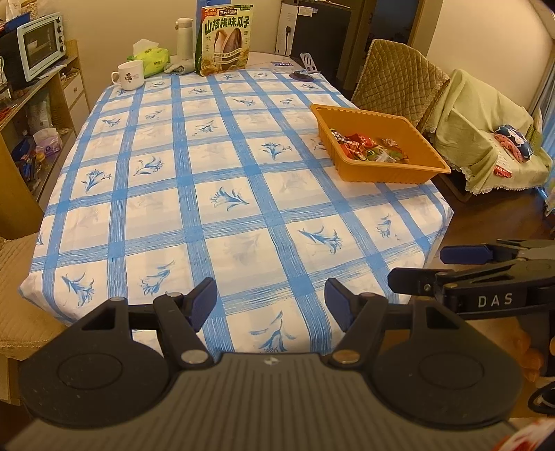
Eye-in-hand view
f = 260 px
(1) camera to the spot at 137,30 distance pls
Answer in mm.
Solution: 1021mm.
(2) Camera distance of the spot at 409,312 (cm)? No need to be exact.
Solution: 8cm.
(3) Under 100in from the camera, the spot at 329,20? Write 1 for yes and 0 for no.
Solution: 1
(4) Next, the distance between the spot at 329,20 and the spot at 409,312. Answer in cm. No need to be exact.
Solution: 143cm.
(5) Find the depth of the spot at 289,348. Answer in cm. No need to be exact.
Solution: 28cm.
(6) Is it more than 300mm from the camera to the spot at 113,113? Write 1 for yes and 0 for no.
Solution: 1
